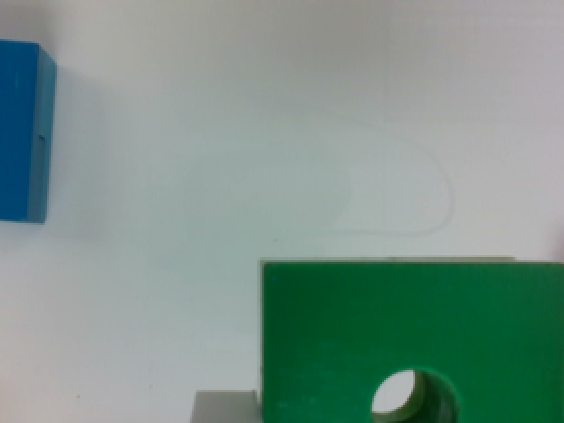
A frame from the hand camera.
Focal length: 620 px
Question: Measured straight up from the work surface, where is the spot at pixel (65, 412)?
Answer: 0.0cm

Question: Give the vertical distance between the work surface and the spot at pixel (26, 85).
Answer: 2.8cm

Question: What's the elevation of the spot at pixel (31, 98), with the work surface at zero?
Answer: 2.8cm

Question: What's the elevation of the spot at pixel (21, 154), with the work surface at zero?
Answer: 2.8cm

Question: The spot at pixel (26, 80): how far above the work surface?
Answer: 2.8cm

